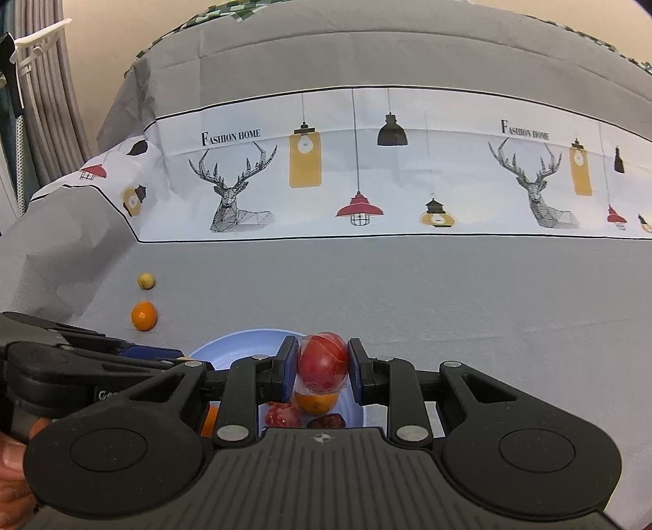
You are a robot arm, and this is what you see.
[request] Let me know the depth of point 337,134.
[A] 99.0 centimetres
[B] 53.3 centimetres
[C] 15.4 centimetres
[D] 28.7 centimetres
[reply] [B]
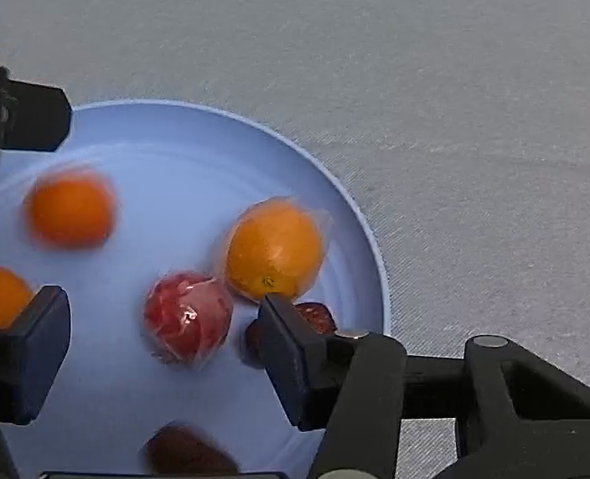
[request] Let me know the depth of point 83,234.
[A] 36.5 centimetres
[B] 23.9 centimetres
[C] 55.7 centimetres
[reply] [B]
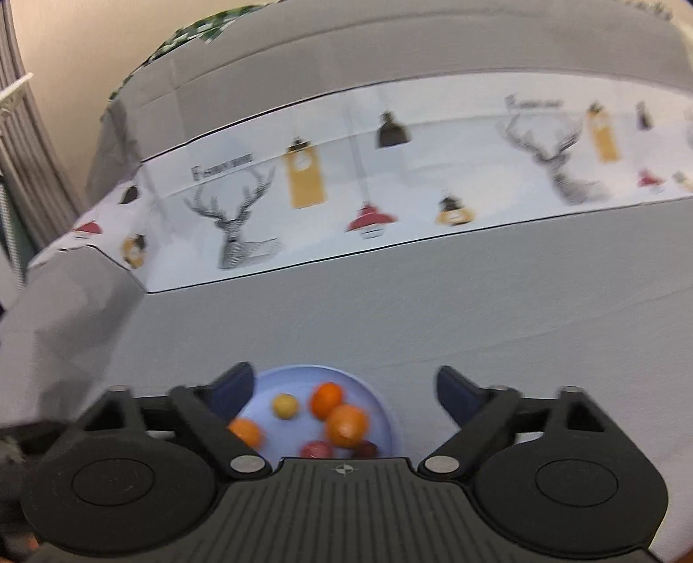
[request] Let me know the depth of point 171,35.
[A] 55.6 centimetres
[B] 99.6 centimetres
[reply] [A]
